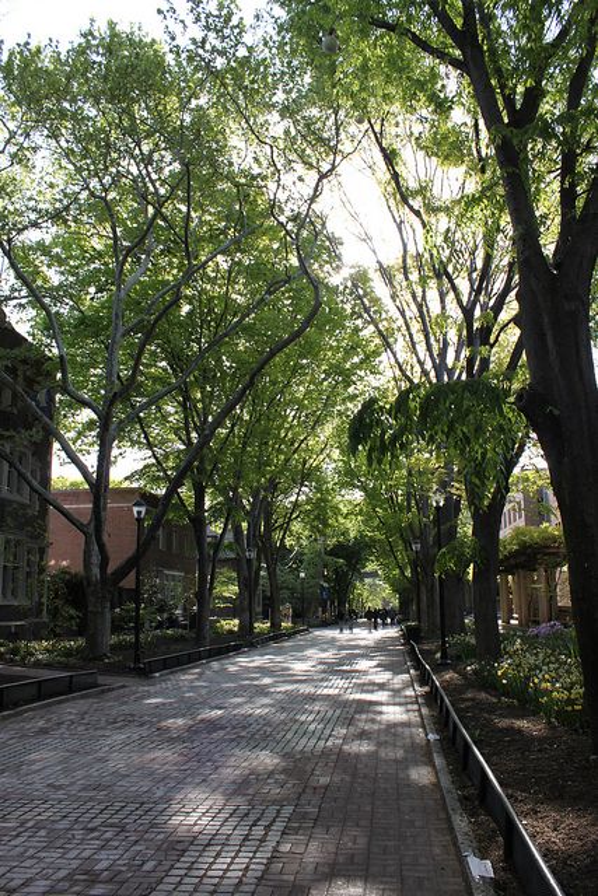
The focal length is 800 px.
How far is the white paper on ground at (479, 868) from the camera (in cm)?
530.5
